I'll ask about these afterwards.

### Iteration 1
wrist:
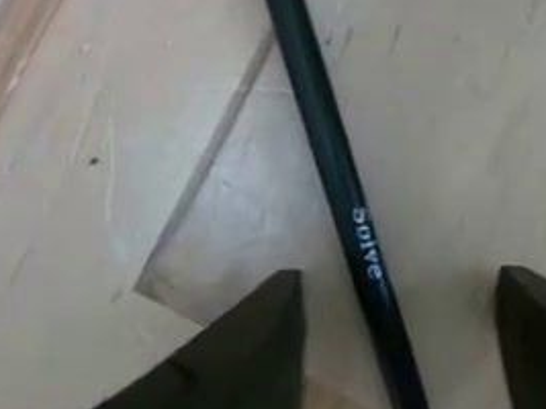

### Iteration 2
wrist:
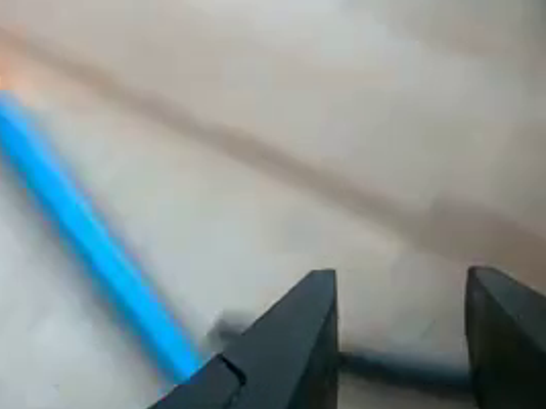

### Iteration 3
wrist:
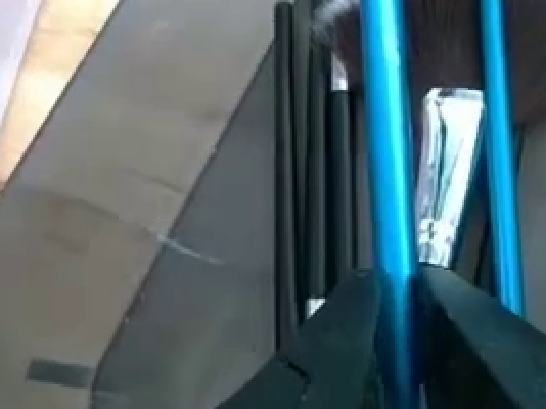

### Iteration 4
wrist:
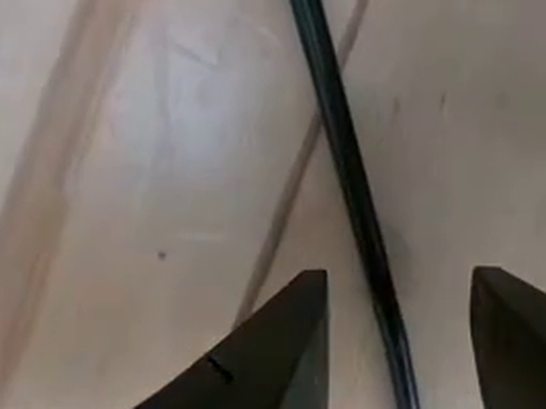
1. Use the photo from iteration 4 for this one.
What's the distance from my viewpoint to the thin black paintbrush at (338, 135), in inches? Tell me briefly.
It's about 4.8 inches away.
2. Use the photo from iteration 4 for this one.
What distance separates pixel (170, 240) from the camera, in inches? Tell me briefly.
Estimated at 5.0 inches.
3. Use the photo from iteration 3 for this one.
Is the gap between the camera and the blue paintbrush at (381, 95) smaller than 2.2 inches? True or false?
False.
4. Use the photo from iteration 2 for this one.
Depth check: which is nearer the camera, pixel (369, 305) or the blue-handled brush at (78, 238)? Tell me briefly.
Pixel (369, 305), by the look of it.
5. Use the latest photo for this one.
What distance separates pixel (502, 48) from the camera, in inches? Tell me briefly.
Around 4.8 inches.
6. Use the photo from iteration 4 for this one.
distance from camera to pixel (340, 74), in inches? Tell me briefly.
About 4.8 inches from the camera.
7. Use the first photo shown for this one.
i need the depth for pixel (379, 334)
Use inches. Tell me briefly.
4.1 inches from the camera.
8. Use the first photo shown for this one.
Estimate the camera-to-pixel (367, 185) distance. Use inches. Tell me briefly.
Somewhere near 4.3 inches.
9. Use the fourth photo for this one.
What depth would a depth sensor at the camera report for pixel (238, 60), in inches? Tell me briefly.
The camera is 4.9 inches from pixel (238, 60).
